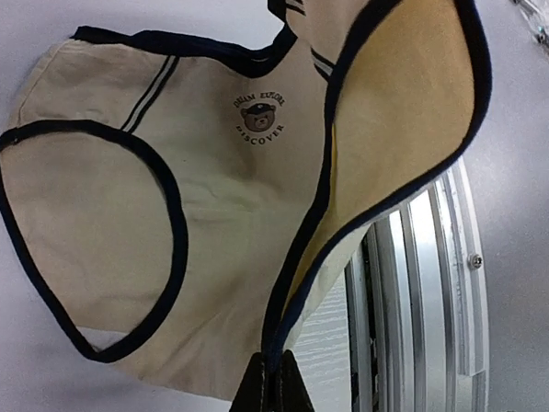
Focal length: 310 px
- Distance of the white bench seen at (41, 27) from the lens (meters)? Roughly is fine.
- 0.17 m
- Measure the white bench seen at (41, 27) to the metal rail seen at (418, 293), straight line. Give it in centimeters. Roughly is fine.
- 34 cm
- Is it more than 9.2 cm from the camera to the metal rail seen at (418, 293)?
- yes
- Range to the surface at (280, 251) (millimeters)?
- 156 mm
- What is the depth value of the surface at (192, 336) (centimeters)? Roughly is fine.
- 15 cm
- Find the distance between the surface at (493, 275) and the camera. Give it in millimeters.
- 202 mm
